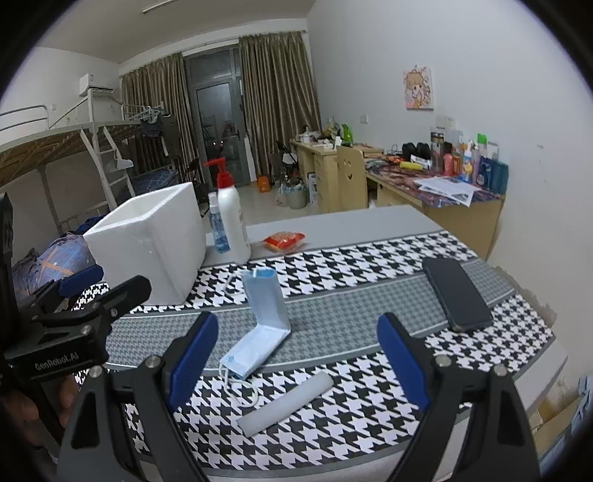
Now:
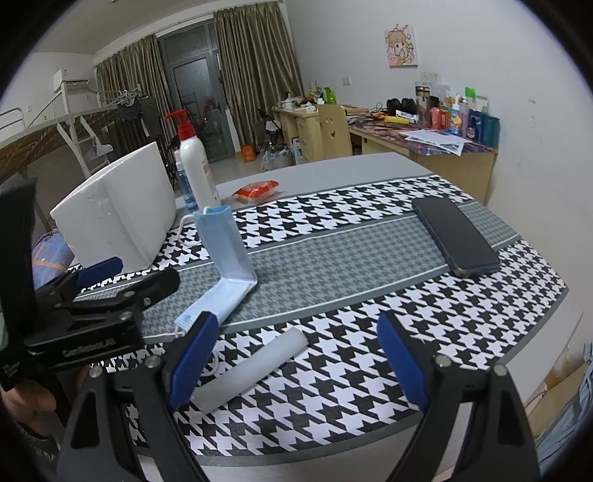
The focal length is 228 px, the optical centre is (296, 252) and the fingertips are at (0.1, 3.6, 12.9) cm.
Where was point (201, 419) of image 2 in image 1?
[242, 441]
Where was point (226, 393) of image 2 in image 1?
[265, 421]
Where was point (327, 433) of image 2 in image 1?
[345, 451]
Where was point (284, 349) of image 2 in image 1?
[313, 388]
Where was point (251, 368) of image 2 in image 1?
[287, 402]
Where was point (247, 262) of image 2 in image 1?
[284, 315]
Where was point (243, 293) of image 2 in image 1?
[278, 340]
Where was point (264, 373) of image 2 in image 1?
[297, 406]
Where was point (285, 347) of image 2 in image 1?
[314, 386]
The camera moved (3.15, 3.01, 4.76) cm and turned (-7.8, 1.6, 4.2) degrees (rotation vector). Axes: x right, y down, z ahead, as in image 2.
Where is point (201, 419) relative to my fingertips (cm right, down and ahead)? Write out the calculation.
Match in image 1: (242, 441)
Lens distortion: too large to triangulate
Depth by eye ~ 13.4 cm
Right of the camera ~ -7.7 cm
Down from the camera ~ 13.5 cm
From the fingertips = (right, down, depth) - fingertips = (-7.7, 13.5, 13.4) - (0.1, 3.6, 12.9) = (-7.8, 9.9, 0.5) cm
Would closing now pinch that exact spot? no
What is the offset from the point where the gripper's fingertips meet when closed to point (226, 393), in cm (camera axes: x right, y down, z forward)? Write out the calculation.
Match in image 1: (265, 421)
Lens distortion: too large to triangulate
Depth by eye ~ 14.6 cm
Right of the camera ~ -5.5 cm
Down from the camera ~ 11.0 cm
From the fingertips = (right, down, depth) - fingertips = (-5.5, 11.0, 14.6) - (0.1, 3.6, 12.9) = (-5.6, 7.4, 1.7) cm
Would closing now pinch that exact spot? no
